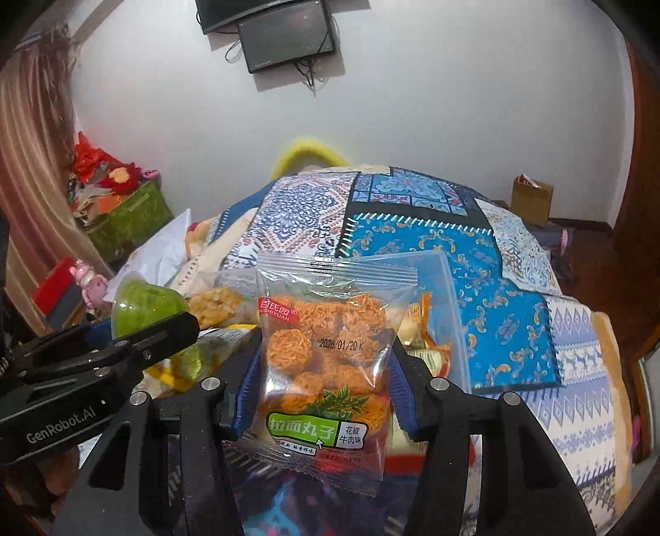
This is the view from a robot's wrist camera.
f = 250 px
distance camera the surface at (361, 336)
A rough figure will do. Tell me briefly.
I'd estimate 103 millimeters.

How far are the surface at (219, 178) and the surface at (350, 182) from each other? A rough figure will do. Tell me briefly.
Roughly 1141 millimeters in a straight line.

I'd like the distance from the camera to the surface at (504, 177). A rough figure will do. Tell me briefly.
Somewhere near 1025 millimeters.

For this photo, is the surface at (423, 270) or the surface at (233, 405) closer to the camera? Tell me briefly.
Looks like the surface at (233, 405).

